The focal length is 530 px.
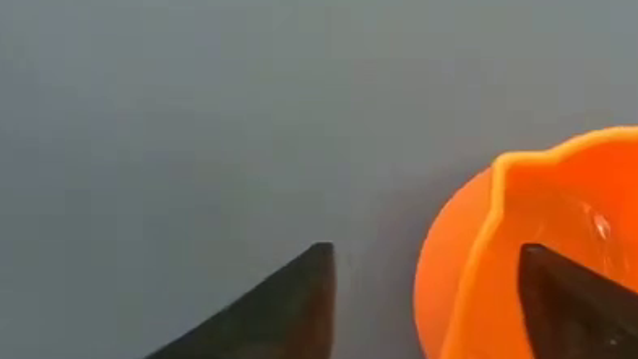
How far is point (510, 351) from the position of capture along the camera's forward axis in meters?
0.140

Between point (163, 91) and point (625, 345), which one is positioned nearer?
point (625, 345)

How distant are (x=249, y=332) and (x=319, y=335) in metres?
0.022

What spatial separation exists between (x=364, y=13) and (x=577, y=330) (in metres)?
0.120

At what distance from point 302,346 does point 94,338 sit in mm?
102

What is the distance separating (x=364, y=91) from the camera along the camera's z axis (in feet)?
0.548

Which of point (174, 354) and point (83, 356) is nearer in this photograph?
point (174, 354)

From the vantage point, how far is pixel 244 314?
0.074 meters

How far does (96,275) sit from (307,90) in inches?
3.20

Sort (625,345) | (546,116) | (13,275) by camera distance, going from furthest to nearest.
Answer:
(546,116) → (13,275) → (625,345)

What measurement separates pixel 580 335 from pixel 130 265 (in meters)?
0.125

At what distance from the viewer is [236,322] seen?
72mm

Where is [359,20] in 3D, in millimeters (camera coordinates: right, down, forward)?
(13, -50, 166)

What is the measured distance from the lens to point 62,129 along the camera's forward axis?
0.156 metres

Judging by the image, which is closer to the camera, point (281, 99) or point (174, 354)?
point (174, 354)

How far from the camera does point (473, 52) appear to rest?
0.171 m

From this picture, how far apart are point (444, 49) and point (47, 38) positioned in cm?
11.7

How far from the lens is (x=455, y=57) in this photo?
17.1cm

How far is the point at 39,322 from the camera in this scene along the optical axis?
156mm

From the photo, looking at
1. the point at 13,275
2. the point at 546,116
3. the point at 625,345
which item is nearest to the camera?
the point at 625,345

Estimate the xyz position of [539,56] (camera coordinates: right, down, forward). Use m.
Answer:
(0.077, -0.043, 0.175)

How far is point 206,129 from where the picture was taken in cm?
16.1

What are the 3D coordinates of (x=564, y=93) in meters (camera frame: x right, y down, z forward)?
(0.087, -0.030, 0.176)
